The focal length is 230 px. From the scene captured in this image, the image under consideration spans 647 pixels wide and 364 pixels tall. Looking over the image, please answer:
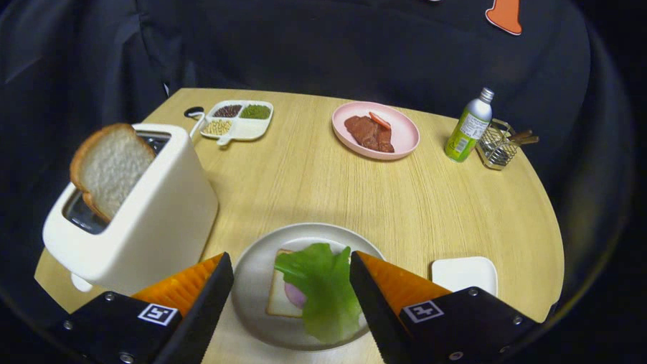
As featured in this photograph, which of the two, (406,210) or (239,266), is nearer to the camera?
(239,266)

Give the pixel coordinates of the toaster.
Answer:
(142, 211)

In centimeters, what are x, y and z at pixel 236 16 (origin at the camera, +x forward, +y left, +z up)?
(54.1, 26.4, 61.8)

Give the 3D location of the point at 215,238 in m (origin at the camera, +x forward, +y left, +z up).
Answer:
(0.312, 0.155, -0.098)

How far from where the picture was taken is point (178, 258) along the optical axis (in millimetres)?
219

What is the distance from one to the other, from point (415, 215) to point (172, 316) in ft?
1.287

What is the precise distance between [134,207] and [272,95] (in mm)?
575

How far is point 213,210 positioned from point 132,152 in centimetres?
16.1

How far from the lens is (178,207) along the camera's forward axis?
21.5cm

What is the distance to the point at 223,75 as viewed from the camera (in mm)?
751

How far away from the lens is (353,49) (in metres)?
0.596

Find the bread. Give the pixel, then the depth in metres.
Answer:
(282, 304), 0.244 metres

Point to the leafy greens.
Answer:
(323, 288)

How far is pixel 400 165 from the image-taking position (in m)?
0.475

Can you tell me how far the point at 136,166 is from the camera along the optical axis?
0.579 feet

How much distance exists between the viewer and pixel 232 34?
604mm

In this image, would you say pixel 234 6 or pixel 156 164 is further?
pixel 234 6

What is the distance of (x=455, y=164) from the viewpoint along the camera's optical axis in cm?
49.5

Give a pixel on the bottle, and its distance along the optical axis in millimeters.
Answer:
(470,126), 419 millimeters

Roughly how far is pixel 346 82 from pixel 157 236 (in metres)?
0.710

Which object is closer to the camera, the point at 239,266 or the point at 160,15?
the point at 239,266
